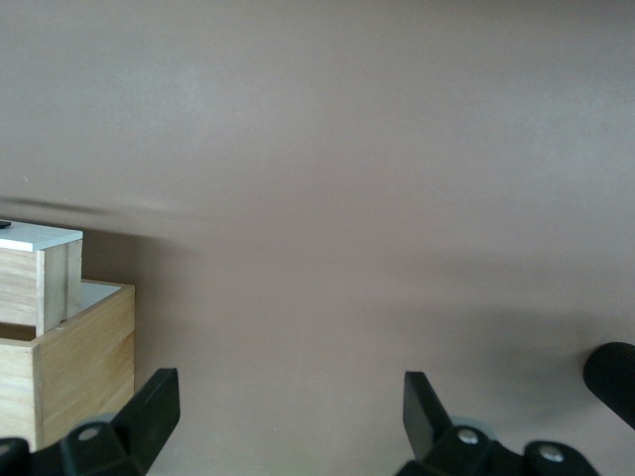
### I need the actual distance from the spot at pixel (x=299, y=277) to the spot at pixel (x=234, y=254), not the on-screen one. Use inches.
4.0 in

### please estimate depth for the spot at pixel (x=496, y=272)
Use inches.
22.0 in

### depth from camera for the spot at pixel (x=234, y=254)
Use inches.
22.4 in

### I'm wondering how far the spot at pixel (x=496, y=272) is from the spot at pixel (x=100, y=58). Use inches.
25.0 in

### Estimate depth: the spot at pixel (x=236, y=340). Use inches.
23.5 in

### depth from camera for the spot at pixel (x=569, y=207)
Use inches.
21.2 in

